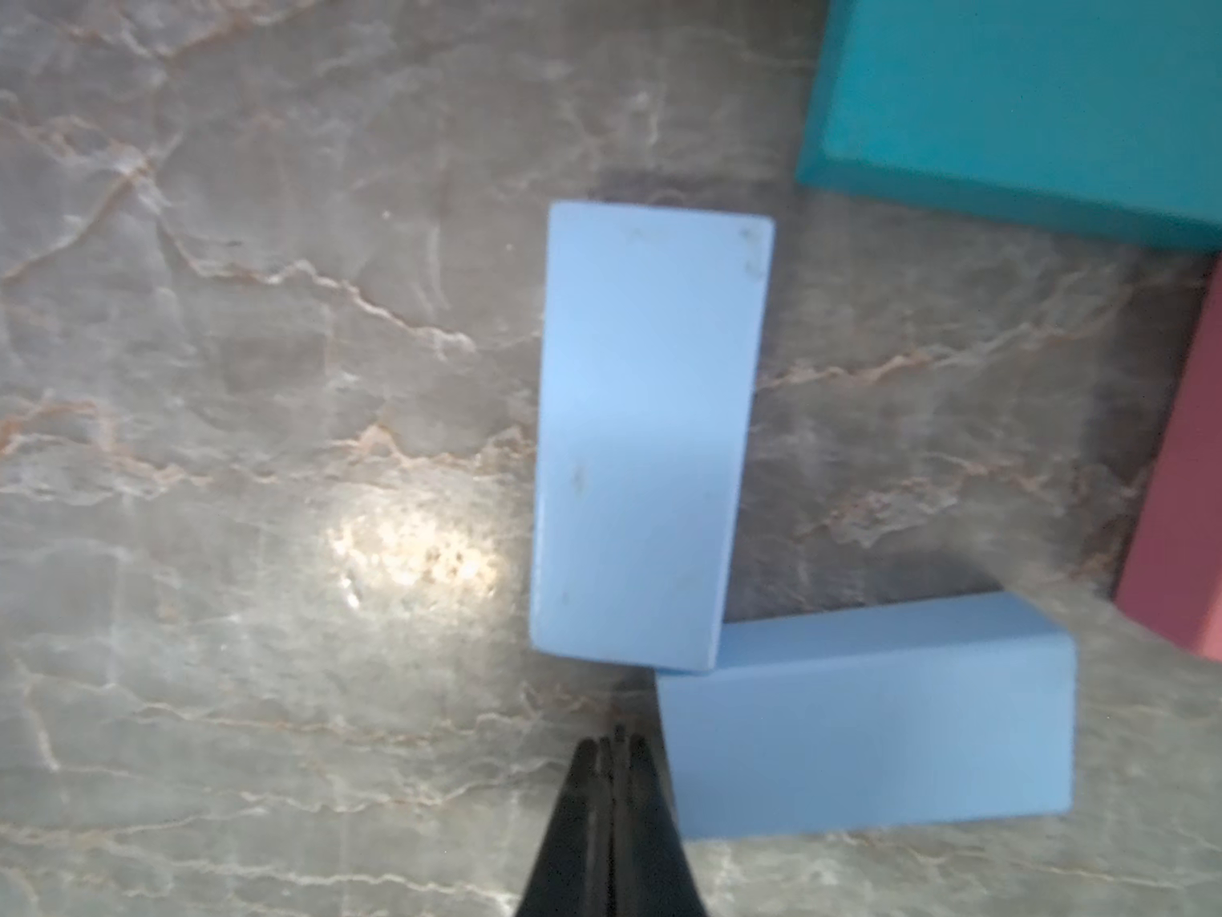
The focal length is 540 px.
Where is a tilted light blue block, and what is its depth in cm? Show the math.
Position in the image: (863, 716)
Edge pixels: (663, 733), (1076, 698)
Size in pixels = sqrt((1076 - 663)^2 + (733 - 698)^2) = 414 px
Real size ≈ 6.0 cm
Depth = focal length * real size / size in pixels = 540 * 6.0 / 414 = 7.8 cm
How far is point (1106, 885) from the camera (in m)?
0.102
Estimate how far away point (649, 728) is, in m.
0.101
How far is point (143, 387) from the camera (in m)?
0.093
